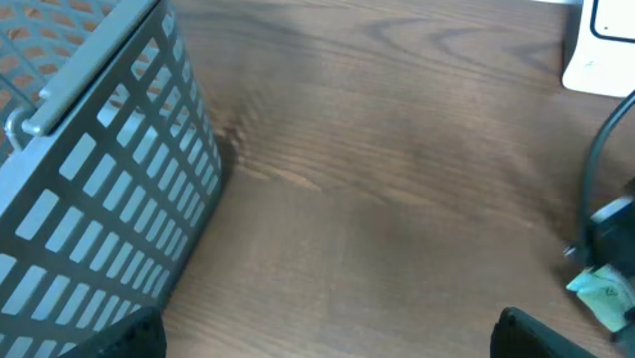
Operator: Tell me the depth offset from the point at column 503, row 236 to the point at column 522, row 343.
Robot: About -34.7 cm.
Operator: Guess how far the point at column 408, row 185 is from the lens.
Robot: About 46.5 cm.
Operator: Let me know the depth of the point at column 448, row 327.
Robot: About 39.3 cm.
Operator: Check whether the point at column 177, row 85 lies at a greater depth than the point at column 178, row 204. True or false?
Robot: False.
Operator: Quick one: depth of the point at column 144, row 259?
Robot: About 33.3 cm.
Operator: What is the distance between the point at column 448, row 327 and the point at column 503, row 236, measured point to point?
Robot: About 11.3 cm.
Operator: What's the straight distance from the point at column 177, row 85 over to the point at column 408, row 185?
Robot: About 27.0 cm.
